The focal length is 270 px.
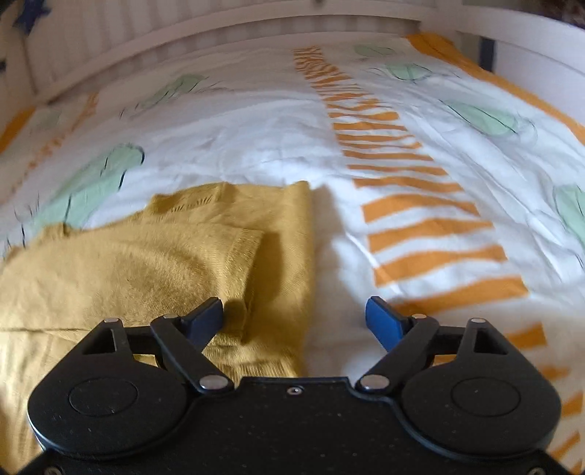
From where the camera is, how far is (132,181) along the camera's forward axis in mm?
282

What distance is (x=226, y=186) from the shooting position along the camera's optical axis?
0.774 feet

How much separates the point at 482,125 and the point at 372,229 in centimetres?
29.1

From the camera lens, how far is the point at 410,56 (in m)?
0.59

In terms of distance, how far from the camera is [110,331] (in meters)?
0.07

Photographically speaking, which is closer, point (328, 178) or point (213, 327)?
point (213, 327)

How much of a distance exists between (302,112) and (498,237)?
0.29m

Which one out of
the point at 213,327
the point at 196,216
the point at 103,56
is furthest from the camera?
the point at 103,56

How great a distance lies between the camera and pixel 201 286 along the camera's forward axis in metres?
0.16

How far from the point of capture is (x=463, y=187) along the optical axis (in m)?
0.20

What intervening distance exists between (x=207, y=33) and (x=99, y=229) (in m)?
0.91

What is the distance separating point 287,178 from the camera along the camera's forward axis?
236 millimetres

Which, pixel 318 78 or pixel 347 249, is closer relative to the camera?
pixel 347 249

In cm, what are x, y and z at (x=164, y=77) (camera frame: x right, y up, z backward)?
(-45.4, 56.4, -72.4)

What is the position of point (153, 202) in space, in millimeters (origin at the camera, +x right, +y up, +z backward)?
(-133, 38, -224)

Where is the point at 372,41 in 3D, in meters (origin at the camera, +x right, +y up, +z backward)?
(0.246, 0.677, -0.712)

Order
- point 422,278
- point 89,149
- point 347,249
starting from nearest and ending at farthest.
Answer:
point 422,278 < point 347,249 < point 89,149

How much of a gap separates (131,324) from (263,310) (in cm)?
8.4

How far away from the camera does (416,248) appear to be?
0.531 ft

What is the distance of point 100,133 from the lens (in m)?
0.50

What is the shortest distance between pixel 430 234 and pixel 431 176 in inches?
3.30

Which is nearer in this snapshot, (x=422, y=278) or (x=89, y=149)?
(x=422, y=278)

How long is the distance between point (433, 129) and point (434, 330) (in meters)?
0.30
